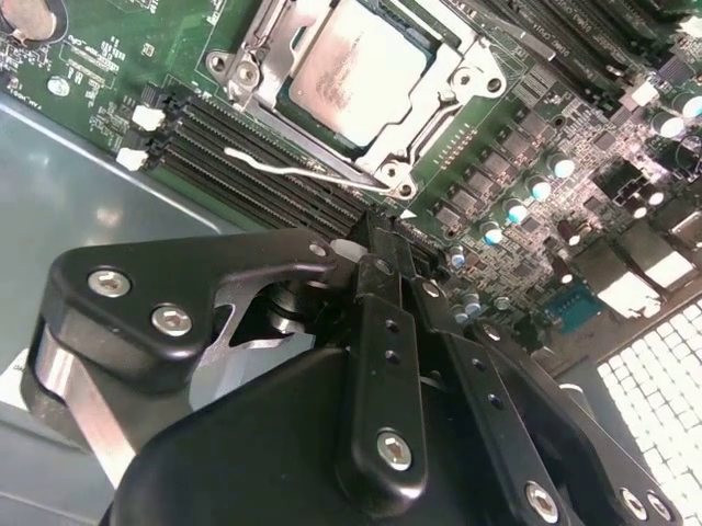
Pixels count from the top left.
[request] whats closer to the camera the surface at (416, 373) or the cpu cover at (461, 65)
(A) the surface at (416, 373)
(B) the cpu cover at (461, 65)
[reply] (A)
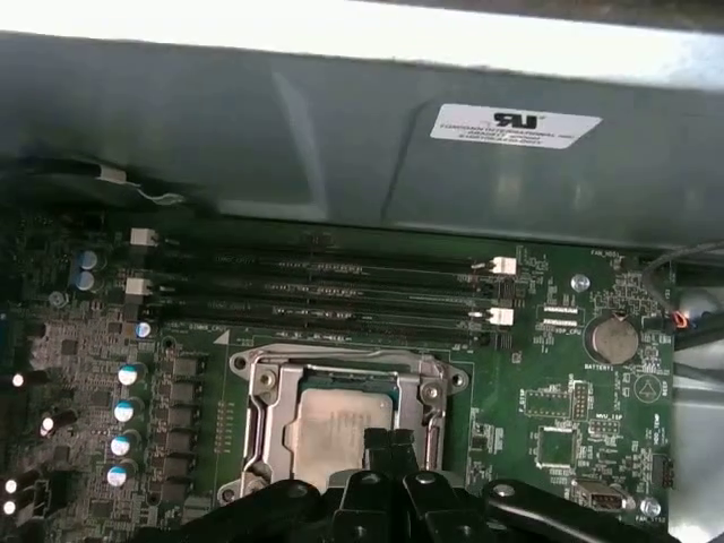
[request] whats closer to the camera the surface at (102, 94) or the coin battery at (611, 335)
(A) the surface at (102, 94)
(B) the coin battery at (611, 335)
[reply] (A)
